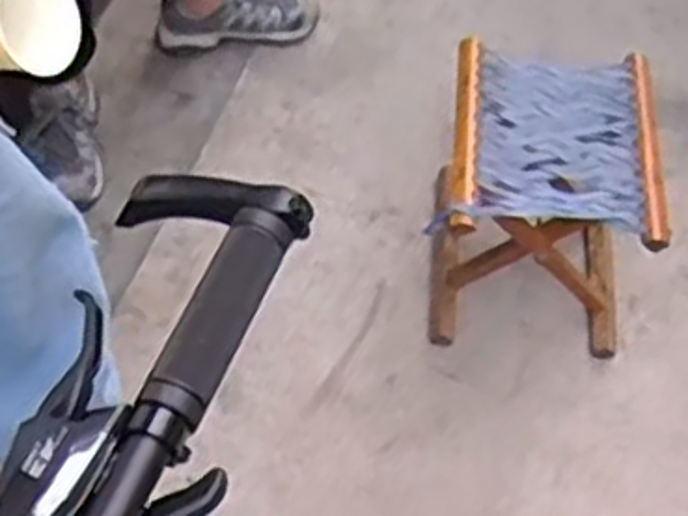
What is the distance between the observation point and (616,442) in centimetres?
150.6

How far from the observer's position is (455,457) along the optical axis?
59.03 inches

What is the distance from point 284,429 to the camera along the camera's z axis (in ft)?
4.991

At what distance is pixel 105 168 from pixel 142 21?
0.906 ft

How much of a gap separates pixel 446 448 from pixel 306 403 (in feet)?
0.666

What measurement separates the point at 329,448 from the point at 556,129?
513 mm

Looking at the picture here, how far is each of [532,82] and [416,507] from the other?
57.6 centimetres

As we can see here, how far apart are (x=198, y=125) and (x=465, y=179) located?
0.537 metres

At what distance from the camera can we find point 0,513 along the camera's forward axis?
52.1 cm

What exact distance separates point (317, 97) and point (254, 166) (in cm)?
18.1

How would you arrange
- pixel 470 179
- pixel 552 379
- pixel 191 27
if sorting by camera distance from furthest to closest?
pixel 191 27 → pixel 552 379 → pixel 470 179

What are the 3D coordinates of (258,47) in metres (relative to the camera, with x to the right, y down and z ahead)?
(-0.136, -0.336, 1.863)

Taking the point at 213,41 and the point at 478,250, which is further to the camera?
the point at 213,41

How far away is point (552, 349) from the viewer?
159.1 cm

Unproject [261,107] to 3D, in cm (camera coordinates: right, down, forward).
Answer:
(-12.8, -23.7, 182.7)

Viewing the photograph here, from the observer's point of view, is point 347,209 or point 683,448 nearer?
point 683,448

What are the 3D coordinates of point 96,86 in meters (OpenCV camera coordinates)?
(-0.391, -0.270, 1.852)

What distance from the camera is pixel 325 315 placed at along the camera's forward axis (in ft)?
5.337

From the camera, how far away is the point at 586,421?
1.532 meters

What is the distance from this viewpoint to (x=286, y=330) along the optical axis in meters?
1.609

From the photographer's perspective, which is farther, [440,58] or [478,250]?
[440,58]

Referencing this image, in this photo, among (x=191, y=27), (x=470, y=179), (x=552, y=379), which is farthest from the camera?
(x=191, y=27)

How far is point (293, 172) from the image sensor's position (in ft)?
5.772
